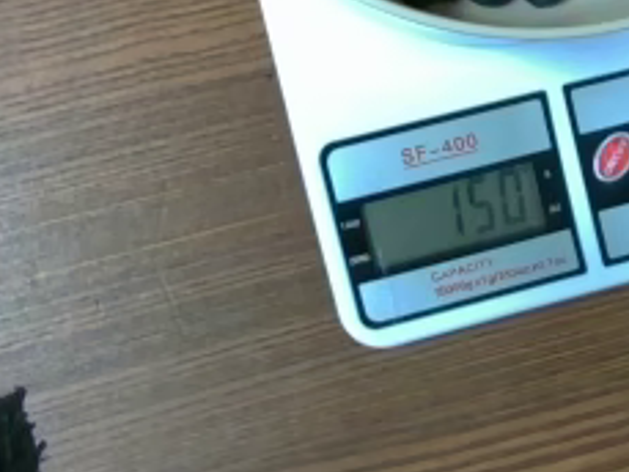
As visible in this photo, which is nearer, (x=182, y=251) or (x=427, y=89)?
(x=427, y=89)

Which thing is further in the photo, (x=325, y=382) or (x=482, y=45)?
(x=325, y=382)

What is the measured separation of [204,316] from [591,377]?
121mm

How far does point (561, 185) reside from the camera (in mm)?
255

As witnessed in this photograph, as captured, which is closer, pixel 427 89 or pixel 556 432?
pixel 427 89

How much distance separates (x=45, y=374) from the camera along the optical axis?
0.947ft

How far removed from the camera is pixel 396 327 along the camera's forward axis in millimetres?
264

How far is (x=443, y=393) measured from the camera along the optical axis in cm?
27.9

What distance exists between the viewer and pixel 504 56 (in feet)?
0.821

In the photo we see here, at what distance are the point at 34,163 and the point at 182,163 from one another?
4.4 centimetres

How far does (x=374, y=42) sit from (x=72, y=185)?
103 millimetres

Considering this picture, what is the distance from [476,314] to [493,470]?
0.053 metres

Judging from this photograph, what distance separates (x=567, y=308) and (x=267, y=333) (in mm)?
93

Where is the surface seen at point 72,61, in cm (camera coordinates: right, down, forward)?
(-7.3, -5.4, 28.5)

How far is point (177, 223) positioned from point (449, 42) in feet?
0.327

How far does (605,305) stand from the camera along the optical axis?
0.898 ft

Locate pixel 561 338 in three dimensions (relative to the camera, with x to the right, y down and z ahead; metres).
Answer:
(0.077, 0.032, 0.275)

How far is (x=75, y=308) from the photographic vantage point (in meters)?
0.287

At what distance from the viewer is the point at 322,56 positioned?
255 mm

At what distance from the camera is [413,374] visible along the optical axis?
0.917 ft

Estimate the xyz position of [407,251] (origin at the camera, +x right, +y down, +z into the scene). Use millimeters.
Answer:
(28, 4, 260)
